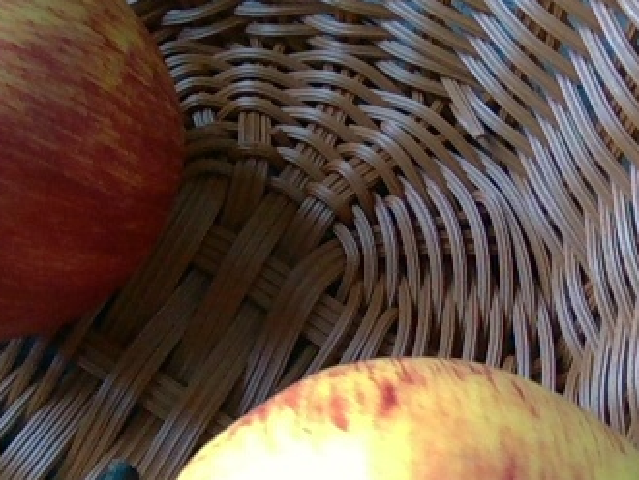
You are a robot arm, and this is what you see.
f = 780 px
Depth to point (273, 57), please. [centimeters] about 18.5 cm
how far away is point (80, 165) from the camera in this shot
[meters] about 0.118 m
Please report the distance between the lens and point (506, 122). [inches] about 6.6 in
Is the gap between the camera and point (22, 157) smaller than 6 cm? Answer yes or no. no
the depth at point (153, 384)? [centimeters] about 16.0 cm
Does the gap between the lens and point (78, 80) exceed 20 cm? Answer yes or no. no
